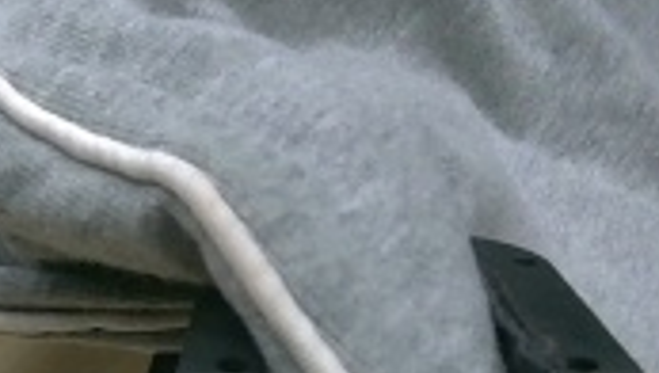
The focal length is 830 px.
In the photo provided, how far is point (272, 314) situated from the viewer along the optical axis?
0.272ft

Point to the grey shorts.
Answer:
[299, 36]

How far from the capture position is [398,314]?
8.6cm

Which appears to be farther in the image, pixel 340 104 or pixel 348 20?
pixel 348 20

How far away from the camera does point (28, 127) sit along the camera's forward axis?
0.092 meters

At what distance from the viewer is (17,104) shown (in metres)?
0.092

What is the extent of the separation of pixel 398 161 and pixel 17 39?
0.050m

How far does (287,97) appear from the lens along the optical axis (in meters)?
0.101

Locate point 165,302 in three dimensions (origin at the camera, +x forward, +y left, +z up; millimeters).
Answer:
(105, 21, -15)

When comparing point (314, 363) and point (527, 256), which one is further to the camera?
point (527, 256)

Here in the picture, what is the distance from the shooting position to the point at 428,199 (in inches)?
3.86

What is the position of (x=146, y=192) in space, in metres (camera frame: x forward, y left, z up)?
(0.091, 0.020, -0.001)

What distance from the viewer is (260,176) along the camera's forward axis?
9.1 cm

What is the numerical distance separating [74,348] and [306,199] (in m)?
0.148

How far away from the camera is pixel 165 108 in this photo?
96mm

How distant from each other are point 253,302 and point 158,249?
0.047 feet

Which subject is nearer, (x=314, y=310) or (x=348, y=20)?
(x=314, y=310)
